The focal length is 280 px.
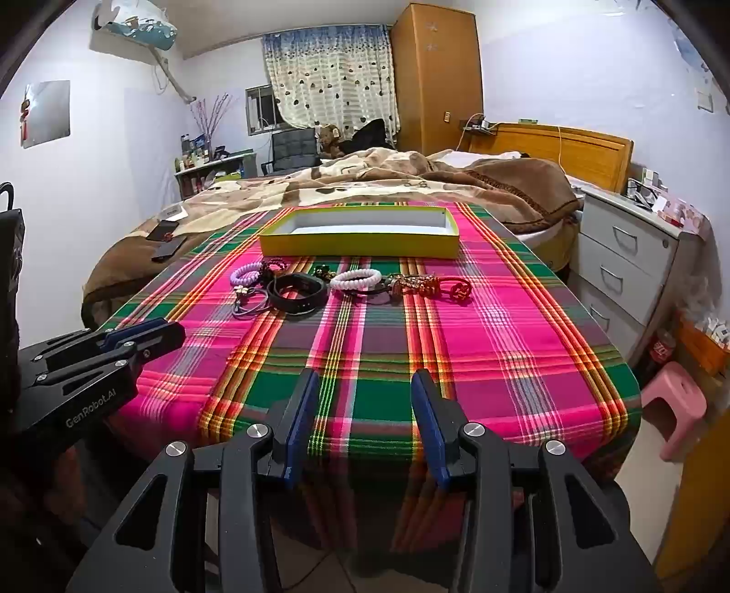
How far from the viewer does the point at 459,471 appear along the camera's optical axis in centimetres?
6.5

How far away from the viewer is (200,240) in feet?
2.299

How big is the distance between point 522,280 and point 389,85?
286.3cm

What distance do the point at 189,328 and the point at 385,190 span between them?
2.982 feet

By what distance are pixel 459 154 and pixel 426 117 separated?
476 millimetres

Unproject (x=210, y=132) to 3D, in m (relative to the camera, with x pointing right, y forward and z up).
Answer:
(-1.591, 2.185, 1.802)

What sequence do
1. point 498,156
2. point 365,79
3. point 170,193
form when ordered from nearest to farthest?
point 498,156
point 170,193
point 365,79

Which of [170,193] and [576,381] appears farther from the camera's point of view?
[170,193]

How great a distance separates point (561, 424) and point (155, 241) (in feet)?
3.351

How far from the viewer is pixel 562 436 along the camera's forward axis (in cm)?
13.4

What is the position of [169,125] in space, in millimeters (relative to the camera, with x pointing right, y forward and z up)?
(-1831, 1749, 1704)

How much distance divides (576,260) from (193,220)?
1.391 meters

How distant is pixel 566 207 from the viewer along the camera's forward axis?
2.375ft

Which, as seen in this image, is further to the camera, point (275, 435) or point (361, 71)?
point (361, 71)

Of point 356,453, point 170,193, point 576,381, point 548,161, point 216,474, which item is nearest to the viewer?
point 216,474

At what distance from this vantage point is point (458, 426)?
0.257 feet

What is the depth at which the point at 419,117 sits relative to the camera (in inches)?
72.36

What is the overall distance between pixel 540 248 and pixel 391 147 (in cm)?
228.8

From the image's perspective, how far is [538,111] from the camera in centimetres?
116.3

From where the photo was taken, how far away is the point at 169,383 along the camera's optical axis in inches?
7.46

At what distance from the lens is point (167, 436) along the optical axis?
157 millimetres

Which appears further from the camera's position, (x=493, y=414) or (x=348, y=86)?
(x=348, y=86)

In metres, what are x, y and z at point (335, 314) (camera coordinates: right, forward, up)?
(-0.026, 0.263, -0.009)
